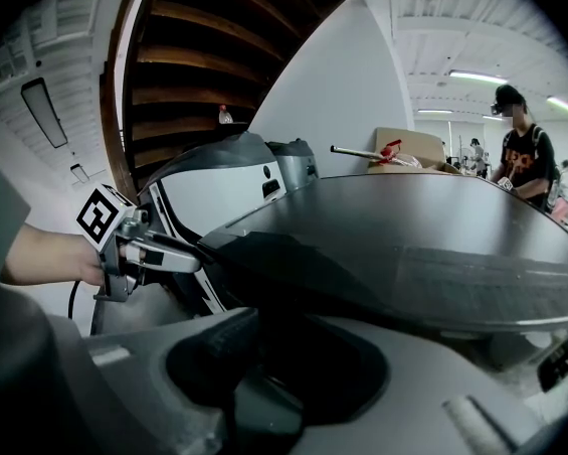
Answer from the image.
Input: depth check: pixel (174, 253) vs pixel (262, 96), which is farther
Tell me briefly.
Output: For pixel (174, 253) versus pixel (262, 96), the deeper object is pixel (262, 96).
Input: Next: pixel (156, 307) or pixel (170, 213), which is closer to the camera? Use a full sentence.
Output: Comparing pixel (156, 307) and pixel (170, 213), the smaller distance from the camera belongs to pixel (170, 213).
Input: What's the distance from my viewpoint to pixel (215, 221)? Tell me briefly.
Output: The picture puts pixel (215, 221) at a depth of 45.6 cm.
Input: What's the distance to pixel (200, 237) from the camera position? Tell me briefly.
Output: Pixel (200, 237) is at a depth of 48.6 cm.
